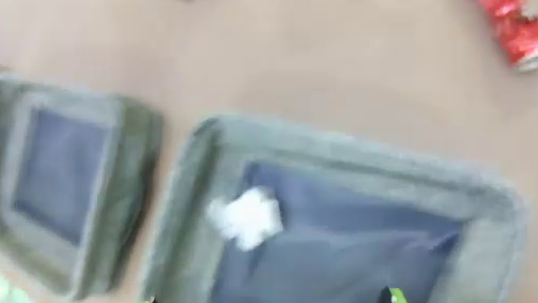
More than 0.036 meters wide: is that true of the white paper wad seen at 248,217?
yes
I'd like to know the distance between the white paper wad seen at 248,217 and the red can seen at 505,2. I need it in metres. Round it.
0.30 meters
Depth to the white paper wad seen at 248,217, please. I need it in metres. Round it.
0.34 meters
